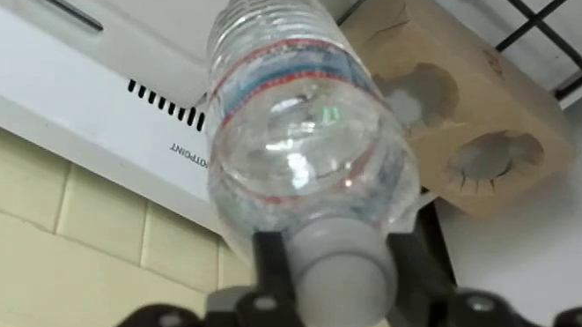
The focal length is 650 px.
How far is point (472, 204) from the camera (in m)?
0.603
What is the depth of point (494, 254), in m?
0.715
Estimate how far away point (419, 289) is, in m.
0.139
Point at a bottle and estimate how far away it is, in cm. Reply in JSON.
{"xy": [313, 163], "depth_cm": 17.3}
